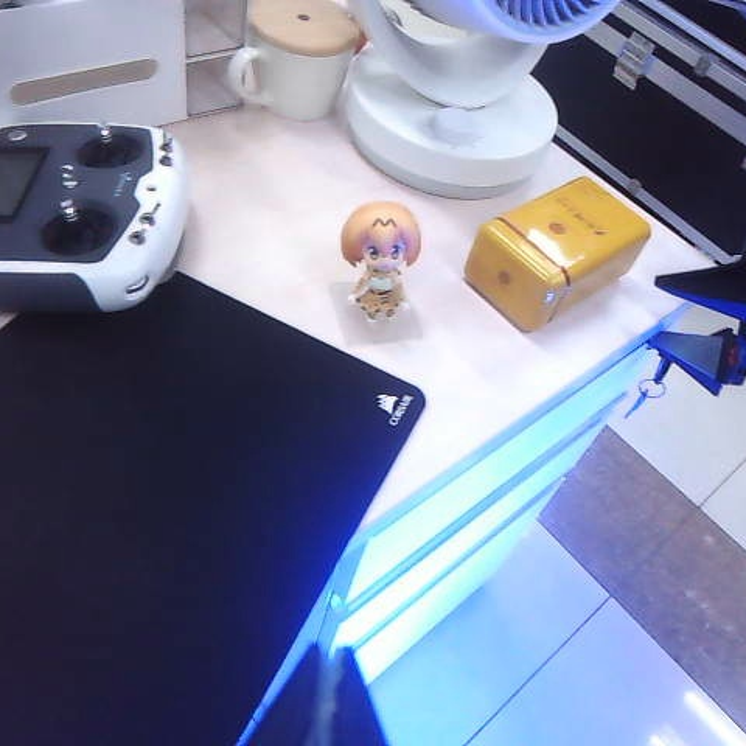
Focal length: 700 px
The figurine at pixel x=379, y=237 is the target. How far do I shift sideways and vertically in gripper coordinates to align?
Shift 0.7 cm left and 6.9 cm down.
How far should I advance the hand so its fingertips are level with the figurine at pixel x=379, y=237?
39.4 cm from the fingertips.
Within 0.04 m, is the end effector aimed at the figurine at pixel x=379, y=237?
Nope.
